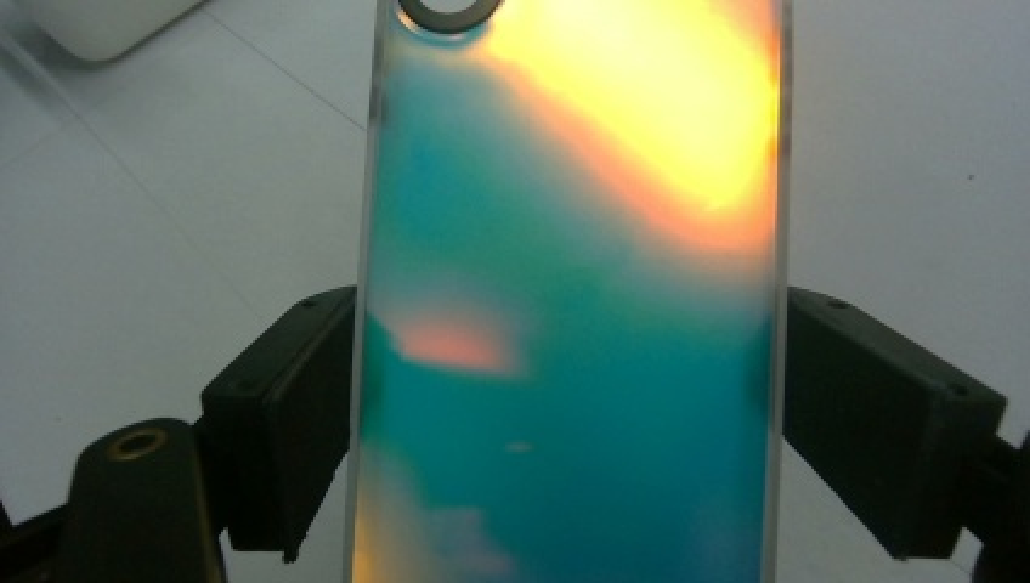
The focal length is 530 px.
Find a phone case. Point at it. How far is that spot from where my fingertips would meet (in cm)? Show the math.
Where the fingertips would meet: at (555, 321), depth ≈ 11.2 cm
Phone case: at (572, 302), depth ≈ 8.2 cm
Ahead = object depth - fingertip depth = 8.2 - 11.2 = -3.0 cm
Right of the fingertips ≈ 0.0 cm
Down from the fingertips ≈ -0.5 cm
Distance = sqrt(ahead^2 + right^2 + down^2) = sqrt((-3.0)^2 + 0.0^2 + (-0.5)^2) = 3.0 cm
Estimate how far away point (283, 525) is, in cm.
6.3
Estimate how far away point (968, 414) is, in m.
0.062
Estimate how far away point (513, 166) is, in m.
0.085
